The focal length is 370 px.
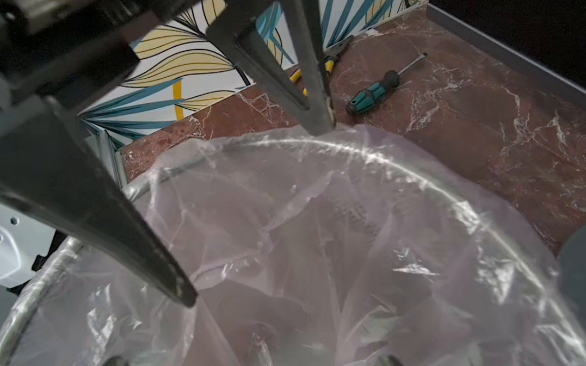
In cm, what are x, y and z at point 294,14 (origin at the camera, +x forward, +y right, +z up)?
(14.8, 0.0, 6.5)

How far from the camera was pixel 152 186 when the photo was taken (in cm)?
19.2

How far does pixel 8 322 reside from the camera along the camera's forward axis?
0.510 feet

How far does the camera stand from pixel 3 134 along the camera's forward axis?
0.242ft

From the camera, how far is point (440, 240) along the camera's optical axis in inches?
7.20

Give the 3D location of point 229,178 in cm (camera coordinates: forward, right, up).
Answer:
(20.8, -3.7, 0.3)

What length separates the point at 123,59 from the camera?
13.4 cm

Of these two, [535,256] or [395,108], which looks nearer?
[535,256]

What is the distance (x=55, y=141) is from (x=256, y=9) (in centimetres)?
10.7

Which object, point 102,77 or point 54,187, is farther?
point 102,77

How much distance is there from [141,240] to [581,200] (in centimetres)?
51.5

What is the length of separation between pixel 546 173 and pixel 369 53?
0.318 m

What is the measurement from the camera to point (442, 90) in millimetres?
586

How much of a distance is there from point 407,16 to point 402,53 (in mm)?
107

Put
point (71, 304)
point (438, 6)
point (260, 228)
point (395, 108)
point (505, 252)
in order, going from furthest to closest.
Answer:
1. point (395, 108)
2. point (438, 6)
3. point (260, 228)
4. point (71, 304)
5. point (505, 252)

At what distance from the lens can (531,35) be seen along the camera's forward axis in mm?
323

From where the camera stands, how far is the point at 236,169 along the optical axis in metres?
0.206

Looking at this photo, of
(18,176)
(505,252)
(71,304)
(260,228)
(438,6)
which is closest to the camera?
(18,176)

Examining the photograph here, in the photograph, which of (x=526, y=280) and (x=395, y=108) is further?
(x=395, y=108)

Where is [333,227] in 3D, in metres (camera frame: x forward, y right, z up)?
(0.231, 0.023, -0.024)

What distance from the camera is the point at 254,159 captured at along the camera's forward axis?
0.670 ft

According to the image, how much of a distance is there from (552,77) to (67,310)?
383 mm

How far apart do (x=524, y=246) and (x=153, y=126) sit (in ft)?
2.117
